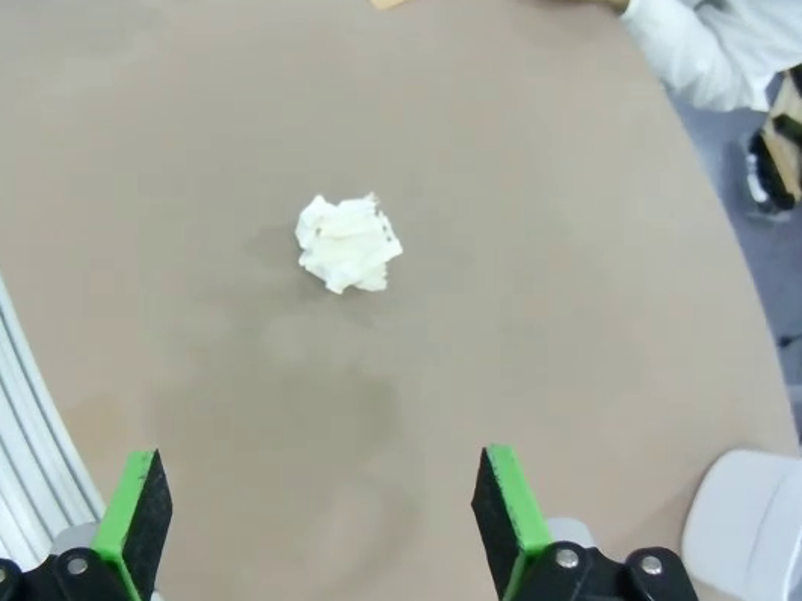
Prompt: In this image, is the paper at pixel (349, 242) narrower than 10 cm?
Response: Yes.

